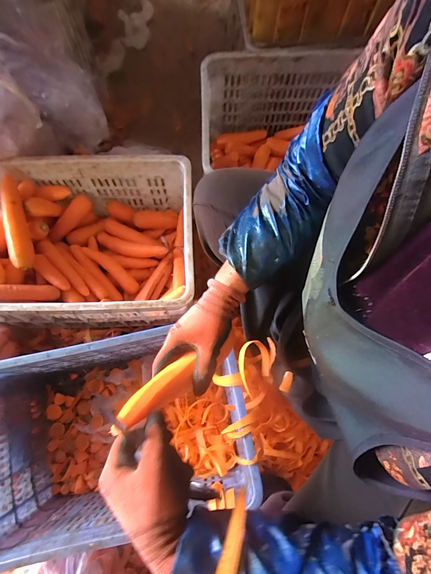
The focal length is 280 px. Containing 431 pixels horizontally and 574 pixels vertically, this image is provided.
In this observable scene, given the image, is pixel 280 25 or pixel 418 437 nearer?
pixel 418 437

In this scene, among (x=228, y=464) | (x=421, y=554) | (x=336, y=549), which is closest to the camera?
(x=421, y=554)

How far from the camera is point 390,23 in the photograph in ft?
0.710

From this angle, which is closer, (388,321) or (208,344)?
(388,321)

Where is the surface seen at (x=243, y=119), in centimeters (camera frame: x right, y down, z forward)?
(8.2, -51.3, 99.8)

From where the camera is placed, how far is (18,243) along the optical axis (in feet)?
2.050

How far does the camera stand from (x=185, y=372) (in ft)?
1.054

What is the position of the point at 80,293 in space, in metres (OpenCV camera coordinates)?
(-0.343, 0.029, 0.688)

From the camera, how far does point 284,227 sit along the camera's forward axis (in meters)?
0.365

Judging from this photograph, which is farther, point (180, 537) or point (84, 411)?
point (84, 411)

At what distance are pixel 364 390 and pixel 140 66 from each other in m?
1.504

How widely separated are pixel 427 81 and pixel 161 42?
1.548m

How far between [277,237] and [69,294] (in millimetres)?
550

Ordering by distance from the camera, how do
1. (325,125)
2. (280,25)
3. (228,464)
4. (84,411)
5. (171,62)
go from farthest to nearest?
(171,62) > (280,25) > (84,411) > (228,464) > (325,125)

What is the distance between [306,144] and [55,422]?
82.3cm

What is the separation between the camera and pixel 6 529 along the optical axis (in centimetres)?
46.4

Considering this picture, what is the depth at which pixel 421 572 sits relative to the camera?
0.171 metres

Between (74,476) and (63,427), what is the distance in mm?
130

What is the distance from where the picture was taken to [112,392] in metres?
0.718

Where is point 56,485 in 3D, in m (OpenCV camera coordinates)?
(-0.417, 0.526, 0.627)

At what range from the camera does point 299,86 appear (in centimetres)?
89.7

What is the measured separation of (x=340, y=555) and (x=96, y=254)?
30.44 inches

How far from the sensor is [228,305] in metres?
0.350
